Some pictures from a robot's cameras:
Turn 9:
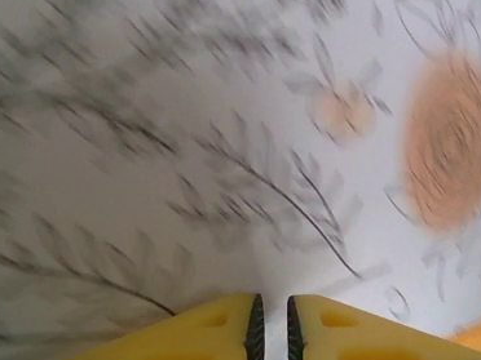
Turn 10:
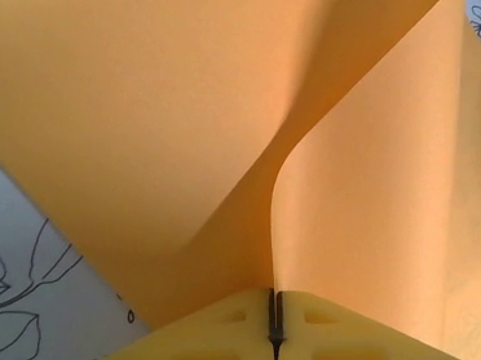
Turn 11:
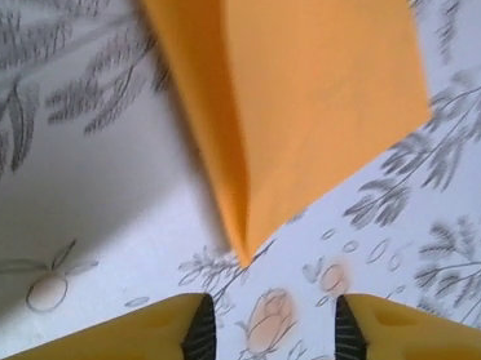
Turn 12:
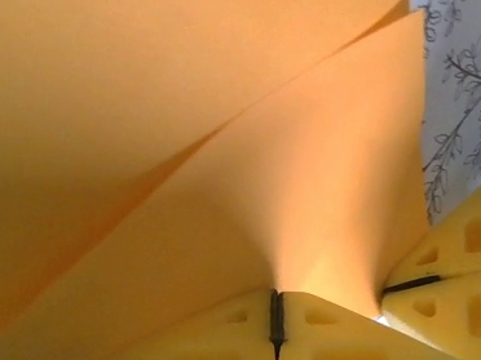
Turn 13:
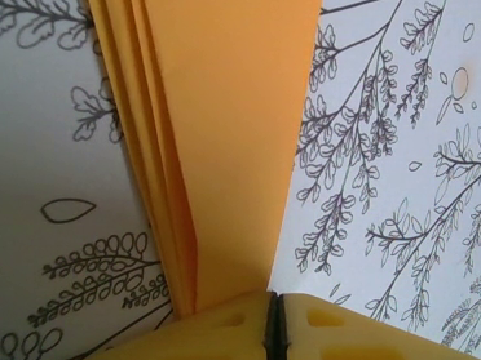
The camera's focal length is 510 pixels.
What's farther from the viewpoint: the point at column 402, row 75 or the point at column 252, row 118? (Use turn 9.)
point at column 402, row 75

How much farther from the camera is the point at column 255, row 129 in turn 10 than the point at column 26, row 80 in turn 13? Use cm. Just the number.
3.4

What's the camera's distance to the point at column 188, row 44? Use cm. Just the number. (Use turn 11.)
11.9

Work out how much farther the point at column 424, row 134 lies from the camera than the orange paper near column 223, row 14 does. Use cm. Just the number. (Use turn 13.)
5.4

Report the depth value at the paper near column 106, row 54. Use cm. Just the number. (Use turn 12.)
5.7

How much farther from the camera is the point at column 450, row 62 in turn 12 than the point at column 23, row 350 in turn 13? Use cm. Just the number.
3.8

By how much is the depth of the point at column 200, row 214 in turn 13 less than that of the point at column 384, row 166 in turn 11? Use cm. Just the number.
9.2

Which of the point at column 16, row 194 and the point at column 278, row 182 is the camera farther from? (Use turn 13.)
point at column 278, row 182

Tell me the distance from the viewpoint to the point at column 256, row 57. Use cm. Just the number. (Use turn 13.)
7.6

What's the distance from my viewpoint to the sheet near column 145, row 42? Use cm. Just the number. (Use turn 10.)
8.5

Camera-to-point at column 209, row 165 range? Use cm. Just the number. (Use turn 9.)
9.0

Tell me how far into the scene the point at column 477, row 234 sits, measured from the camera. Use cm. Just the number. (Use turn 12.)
11.8

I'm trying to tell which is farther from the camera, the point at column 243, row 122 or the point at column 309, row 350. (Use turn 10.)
point at column 243, row 122

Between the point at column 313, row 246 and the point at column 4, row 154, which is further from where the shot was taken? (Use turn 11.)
point at column 313, row 246

